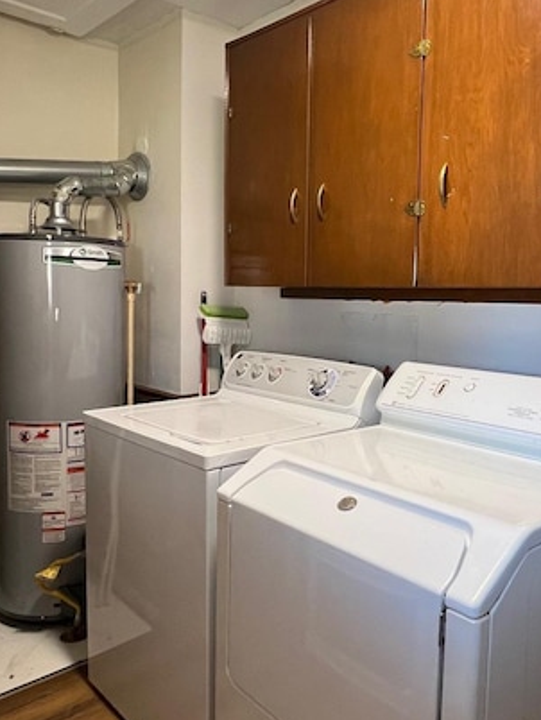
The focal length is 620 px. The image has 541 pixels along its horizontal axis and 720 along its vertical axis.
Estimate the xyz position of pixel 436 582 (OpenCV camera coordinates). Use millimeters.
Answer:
(270, 358, 995)

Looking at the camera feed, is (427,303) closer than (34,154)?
Yes

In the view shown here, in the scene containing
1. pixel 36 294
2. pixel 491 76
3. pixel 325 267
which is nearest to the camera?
pixel 491 76

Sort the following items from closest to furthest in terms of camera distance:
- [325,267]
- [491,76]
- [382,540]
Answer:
[382,540], [491,76], [325,267]

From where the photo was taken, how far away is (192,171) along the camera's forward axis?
268 cm

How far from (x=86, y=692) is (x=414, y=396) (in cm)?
151

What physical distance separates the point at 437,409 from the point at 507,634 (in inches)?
29.7

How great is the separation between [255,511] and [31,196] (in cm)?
211

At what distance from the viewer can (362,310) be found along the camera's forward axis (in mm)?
2193

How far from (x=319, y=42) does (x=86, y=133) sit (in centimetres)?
151

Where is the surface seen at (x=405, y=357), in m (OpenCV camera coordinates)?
(0.46, -0.01, 2.06)

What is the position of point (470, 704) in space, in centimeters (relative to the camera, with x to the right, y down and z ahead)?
(31, 53, 95)

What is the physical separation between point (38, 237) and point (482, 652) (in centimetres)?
210

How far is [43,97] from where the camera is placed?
2.84 meters

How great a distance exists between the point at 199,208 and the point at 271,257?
755mm

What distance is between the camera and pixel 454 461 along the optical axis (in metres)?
1.48

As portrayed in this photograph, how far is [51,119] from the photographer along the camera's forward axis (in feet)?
9.40

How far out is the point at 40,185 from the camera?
2.78 meters

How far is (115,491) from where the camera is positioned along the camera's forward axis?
74.5 inches

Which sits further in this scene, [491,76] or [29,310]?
[29,310]

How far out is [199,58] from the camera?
8.77 feet

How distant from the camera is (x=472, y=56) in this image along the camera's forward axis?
1.48 m

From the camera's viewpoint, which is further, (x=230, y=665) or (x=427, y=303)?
(x=427, y=303)
